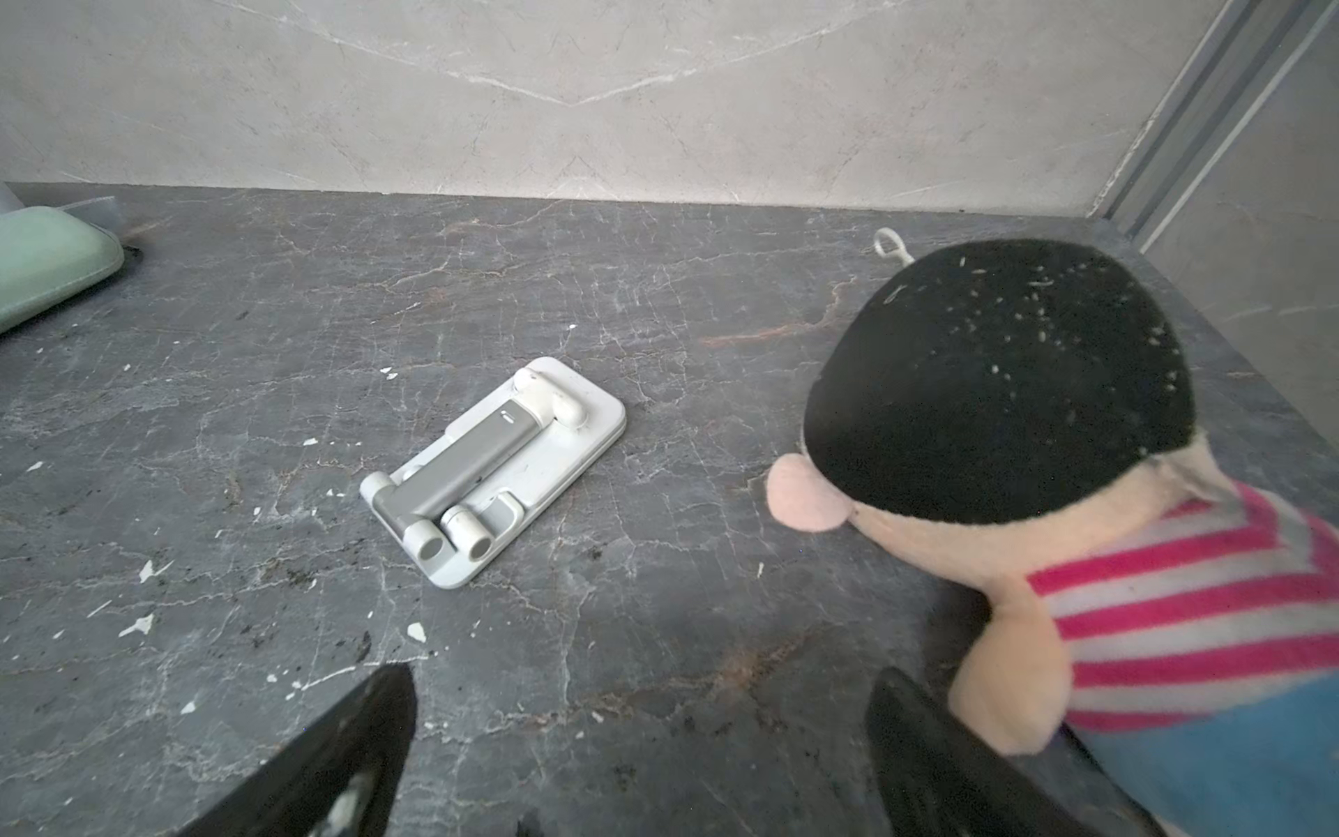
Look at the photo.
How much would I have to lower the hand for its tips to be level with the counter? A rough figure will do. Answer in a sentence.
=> The tips are 8 cm up.
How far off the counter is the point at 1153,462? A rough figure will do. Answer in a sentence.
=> It's 7 cm up.
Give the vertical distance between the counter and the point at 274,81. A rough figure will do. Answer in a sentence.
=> Its height is 7 cm.
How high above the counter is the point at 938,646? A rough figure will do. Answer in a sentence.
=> Its height is 0 cm.
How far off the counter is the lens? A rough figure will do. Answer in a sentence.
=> The camera is at 18 cm.
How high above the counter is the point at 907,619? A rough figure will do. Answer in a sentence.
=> Its height is 0 cm.
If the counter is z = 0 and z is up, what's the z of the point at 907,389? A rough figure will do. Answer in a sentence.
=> Its height is 8 cm.
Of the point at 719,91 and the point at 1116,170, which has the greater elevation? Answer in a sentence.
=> It's the point at 719,91.
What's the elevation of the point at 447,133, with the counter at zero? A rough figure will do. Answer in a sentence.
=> It's 4 cm up.
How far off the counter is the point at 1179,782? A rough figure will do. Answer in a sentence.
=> It's 4 cm up.
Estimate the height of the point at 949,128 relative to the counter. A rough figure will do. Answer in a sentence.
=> It's 5 cm up.
